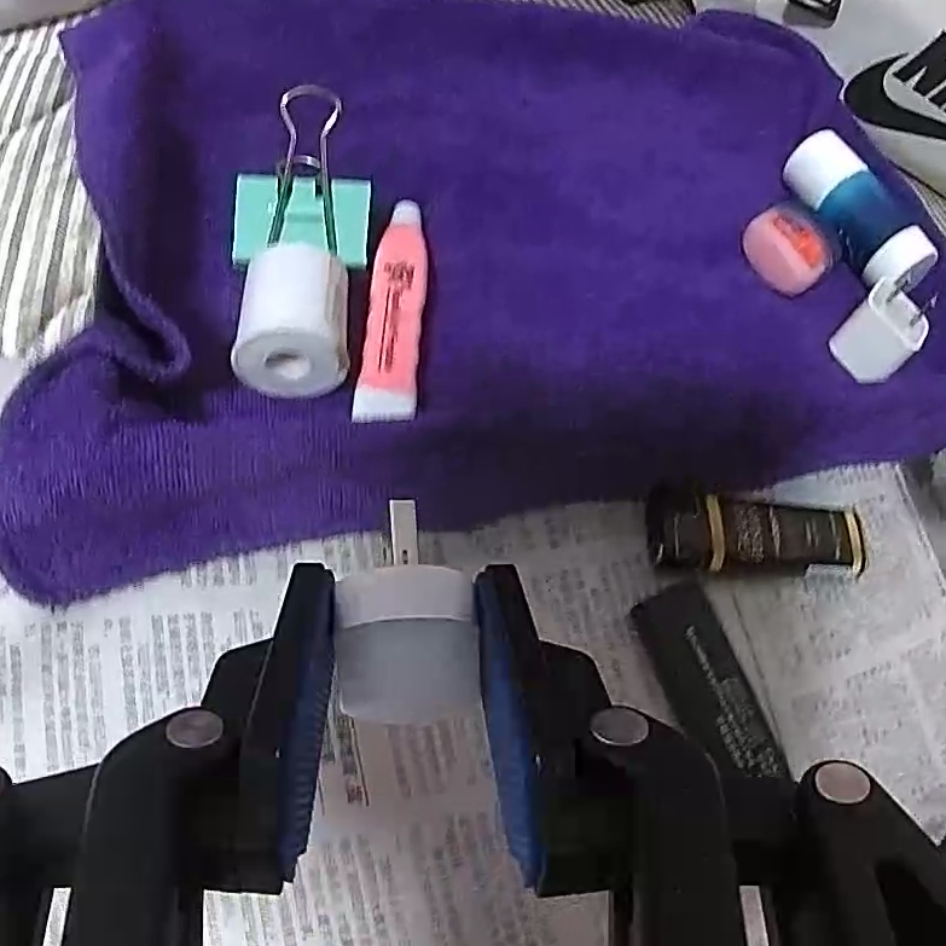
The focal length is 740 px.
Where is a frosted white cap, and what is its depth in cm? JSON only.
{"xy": [401, 642], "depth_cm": 10.7}
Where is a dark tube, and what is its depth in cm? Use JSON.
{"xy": [756, 533], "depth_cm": 19.4}
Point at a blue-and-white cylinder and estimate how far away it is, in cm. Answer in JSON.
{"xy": [857, 207], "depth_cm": 26.5}
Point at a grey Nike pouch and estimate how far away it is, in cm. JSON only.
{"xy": [932, 68], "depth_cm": 29.7}
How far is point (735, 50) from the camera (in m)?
0.31
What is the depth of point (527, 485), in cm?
18.3
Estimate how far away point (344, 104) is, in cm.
27.3
